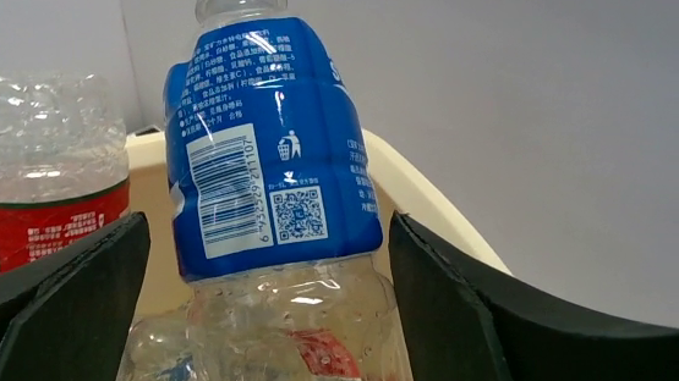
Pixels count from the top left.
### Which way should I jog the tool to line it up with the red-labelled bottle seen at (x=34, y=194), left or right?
For the red-labelled bottle seen at (x=34, y=194), it's left.

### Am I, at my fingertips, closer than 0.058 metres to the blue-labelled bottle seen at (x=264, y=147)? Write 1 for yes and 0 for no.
1

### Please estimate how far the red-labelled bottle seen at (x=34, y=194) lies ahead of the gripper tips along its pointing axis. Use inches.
Something like 0.4 inches.

